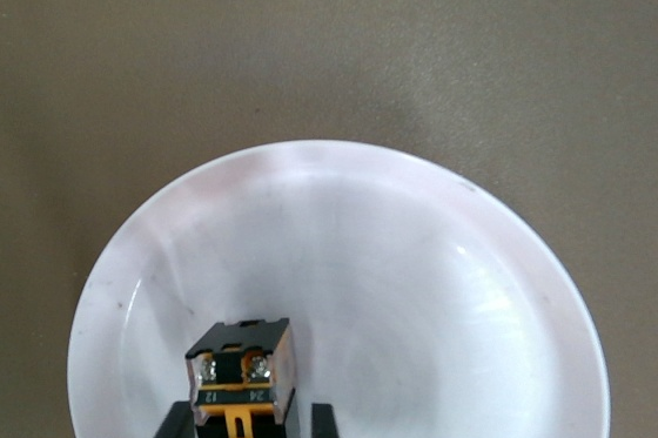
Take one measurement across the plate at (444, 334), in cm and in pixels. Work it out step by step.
True size ≈ 17.4 cm
Edges: (85, 285), (604, 367)
Size in the image = √((604 − 85)² + (367 − 285)²) = 525 px
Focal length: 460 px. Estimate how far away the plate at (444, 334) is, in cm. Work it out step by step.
Distance = focal length × true size ÷ size in the image = 460 × 17.4 ÷ 525 = 15.2 cm
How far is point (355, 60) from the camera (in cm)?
15.1
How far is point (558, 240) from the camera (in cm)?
15.1
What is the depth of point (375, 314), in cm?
16.1
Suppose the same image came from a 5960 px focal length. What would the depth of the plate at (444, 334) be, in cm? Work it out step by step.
Distance = focal length × true size ÷ size in the image = 5960 × 17.4 ÷ 525 = 197.5 cm
